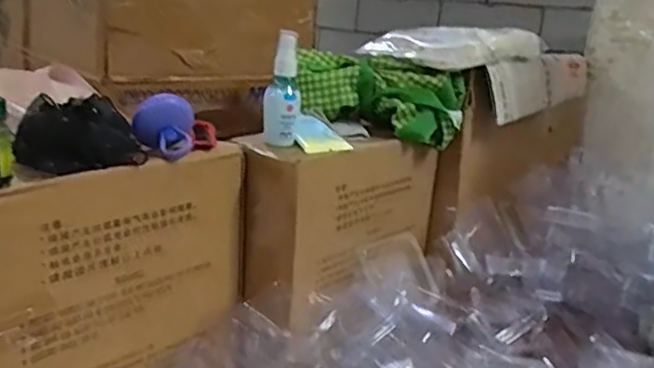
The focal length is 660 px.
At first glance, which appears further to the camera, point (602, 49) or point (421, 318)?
point (602, 49)

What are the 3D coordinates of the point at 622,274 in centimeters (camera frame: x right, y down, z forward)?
(39.1, 12.0, 87.6)

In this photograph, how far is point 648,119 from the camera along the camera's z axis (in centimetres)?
102.5

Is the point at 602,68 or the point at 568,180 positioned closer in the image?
the point at 568,180

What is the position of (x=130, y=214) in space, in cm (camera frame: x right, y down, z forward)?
(-17.9, 2.7, 60.2)

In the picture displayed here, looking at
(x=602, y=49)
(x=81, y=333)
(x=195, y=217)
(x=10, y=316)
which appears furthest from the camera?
(x=602, y=49)

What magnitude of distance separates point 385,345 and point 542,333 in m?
0.197

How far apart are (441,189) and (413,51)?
19.0 cm

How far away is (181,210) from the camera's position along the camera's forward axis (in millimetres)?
646

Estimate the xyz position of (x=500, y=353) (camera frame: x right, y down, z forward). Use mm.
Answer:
(193, 189, 739)

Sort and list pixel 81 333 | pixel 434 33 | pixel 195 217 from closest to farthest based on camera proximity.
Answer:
pixel 81 333, pixel 195 217, pixel 434 33

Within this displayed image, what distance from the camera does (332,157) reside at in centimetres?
71.7

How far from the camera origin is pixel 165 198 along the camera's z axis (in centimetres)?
62.6

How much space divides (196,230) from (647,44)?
0.772 m

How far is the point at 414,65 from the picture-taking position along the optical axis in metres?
0.823

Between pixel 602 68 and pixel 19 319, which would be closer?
pixel 19 319

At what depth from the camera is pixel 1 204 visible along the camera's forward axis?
508 mm

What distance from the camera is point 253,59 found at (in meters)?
1.068

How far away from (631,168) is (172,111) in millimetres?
742

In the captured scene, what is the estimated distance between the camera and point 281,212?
69.2cm

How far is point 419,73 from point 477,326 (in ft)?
1.035

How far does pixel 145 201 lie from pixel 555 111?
68.6 cm

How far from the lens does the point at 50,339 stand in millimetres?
569
